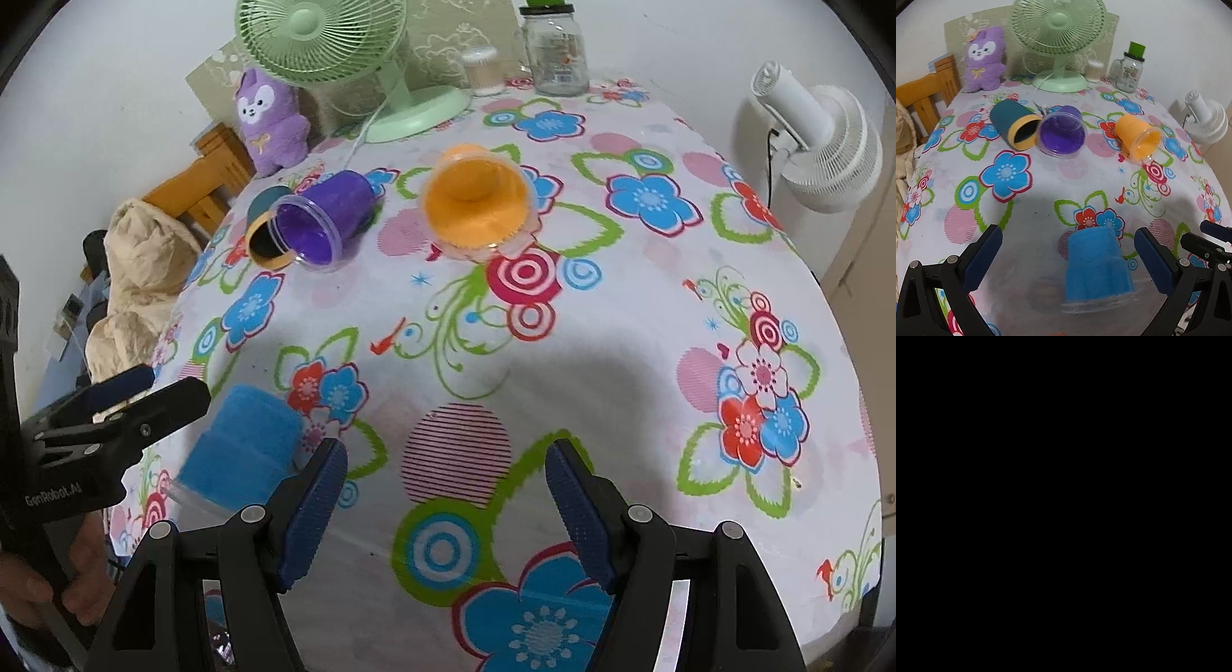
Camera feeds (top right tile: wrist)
Ranking the purple plush toy located at (983, 60) and the orange cup located at (1139, 140) by distance from the camera, which comes out farther?
the purple plush toy
What depth does the camera see the green desk fan located at (1057, 44) at? A rough figure will do. Don't use digits.
two hundred eighty-three millimetres
Along the viewing direction, how far away is the small white container located at (1094, 70)? A rough figure will do. Don't use digits.
four hundred sixty-two millimetres
camera to pixel (1193, 227) distance pls
A rough figure will do. Don't use digits.
one hundred ninety-five millimetres
camera to the purple cup located at (1062, 133) distance pls
A rough figure will do. Don't use digits.
two hundred ninety-seven millimetres
Order pixel (948, 101) and the blue cup located at (1097, 266) by distance to the camera: which is closest?
the blue cup located at (1097, 266)
Between pixel (990, 169) and pixel (1055, 277), which is at greater depth?
pixel (990, 169)
